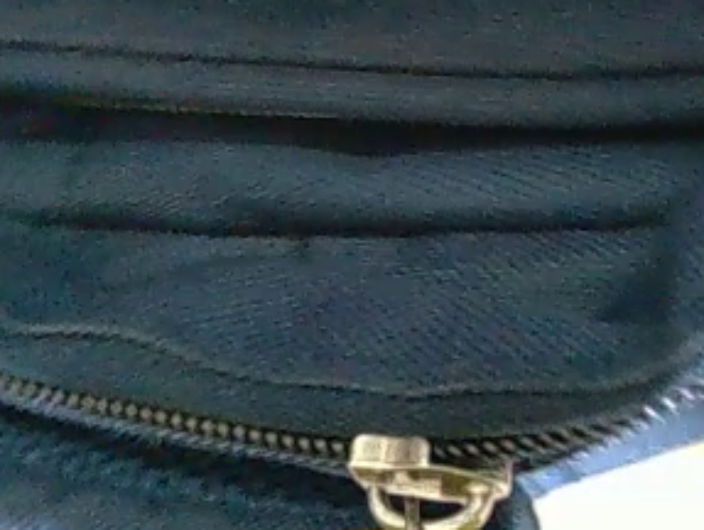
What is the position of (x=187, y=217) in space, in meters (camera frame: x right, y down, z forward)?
(-0.026, -0.008, 0.154)

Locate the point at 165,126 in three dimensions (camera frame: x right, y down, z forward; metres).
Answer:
(-0.030, -0.023, 0.158)

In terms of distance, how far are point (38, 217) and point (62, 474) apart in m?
0.042

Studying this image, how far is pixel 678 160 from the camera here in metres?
0.141

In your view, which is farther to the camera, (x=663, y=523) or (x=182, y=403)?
(x=663, y=523)

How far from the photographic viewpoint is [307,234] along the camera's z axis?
15.2 centimetres

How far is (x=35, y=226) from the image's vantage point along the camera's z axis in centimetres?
16.0

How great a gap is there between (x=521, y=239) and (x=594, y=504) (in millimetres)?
58

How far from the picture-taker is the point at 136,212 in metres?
0.156

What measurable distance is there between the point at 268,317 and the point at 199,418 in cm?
1.7

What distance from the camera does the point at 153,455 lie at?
15.5cm

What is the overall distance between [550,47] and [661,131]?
21 millimetres

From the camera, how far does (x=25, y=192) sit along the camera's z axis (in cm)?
15.9

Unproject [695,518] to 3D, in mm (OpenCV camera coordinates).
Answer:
(60, 45, 167)

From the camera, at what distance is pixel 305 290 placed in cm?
14.2

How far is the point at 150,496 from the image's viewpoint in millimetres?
155

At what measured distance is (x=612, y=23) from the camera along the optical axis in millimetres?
141

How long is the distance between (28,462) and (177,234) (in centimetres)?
4.5

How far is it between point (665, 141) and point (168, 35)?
78 mm
